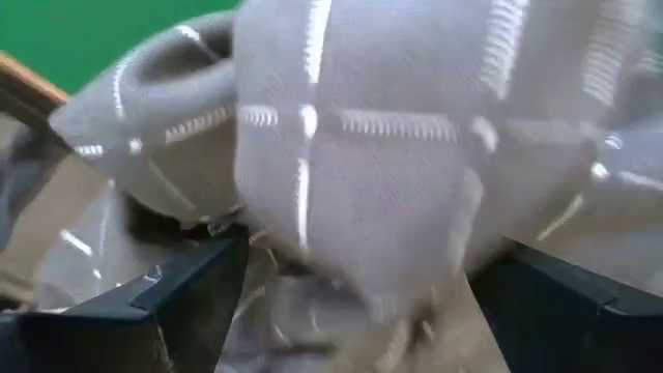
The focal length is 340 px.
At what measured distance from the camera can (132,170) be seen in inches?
2.94

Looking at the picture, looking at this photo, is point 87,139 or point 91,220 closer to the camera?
point 87,139

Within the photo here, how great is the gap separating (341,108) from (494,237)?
4.6 centimetres

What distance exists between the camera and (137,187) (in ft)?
0.257

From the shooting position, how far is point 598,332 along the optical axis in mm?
60

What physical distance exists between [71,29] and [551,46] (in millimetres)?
156

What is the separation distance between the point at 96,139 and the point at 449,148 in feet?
0.239

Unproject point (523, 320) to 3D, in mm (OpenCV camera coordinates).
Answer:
(46, 32, 79)

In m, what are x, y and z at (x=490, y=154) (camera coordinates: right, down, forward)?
(0.031, -0.006, 0.065)

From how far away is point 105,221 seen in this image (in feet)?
0.308

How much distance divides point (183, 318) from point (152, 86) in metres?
0.048

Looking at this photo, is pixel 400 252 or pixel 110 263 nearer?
pixel 400 252

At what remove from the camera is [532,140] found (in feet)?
0.219

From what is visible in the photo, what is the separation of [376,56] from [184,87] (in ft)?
0.134

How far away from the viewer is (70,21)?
0.124 meters

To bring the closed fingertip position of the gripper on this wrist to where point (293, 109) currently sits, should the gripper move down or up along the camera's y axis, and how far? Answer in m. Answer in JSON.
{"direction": "up", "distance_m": 0.033}

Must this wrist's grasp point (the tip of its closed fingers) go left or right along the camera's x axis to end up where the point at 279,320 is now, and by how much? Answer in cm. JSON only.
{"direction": "left", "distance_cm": 2.7}

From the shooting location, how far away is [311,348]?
10.8 cm

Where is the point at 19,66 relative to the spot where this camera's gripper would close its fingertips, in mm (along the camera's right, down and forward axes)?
(-132, -65, 21)

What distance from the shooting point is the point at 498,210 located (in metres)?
0.071

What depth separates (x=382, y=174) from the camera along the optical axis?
0.065 meters

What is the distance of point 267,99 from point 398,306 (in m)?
0.052

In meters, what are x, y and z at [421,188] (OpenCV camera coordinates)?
(0.017, 0.000, 0.065)

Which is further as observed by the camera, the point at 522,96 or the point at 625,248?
the point at 625,248

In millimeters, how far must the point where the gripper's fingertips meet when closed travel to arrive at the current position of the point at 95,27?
127
